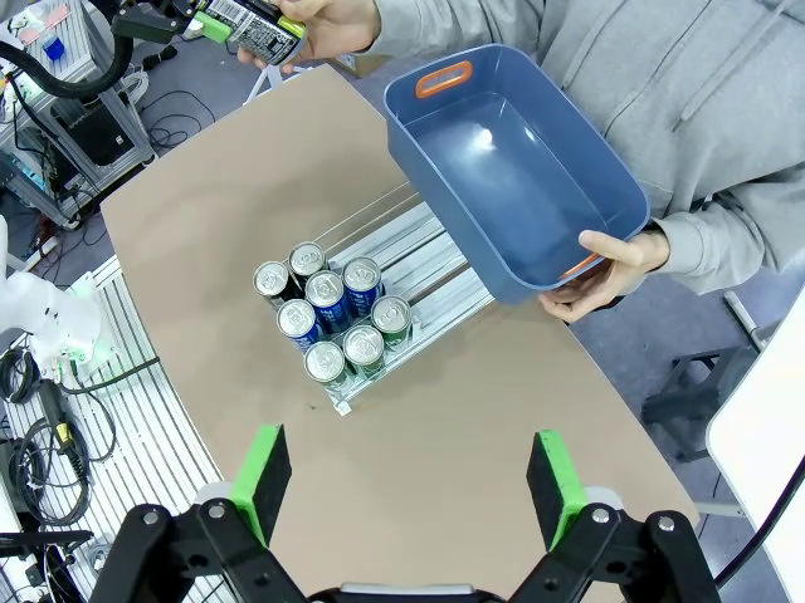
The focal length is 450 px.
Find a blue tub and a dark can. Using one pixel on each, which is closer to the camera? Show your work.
Blue tub: pixel (516, 172), depth ≈ 53.0 cm
Dark can: pixel (361, 273), depth ≈ 59.7 cm
Compare the depths: 53.0 < 59.7
Closer to the camera: blue tub
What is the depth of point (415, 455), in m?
0.659
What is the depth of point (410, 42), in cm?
47.4
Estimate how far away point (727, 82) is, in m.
0.351
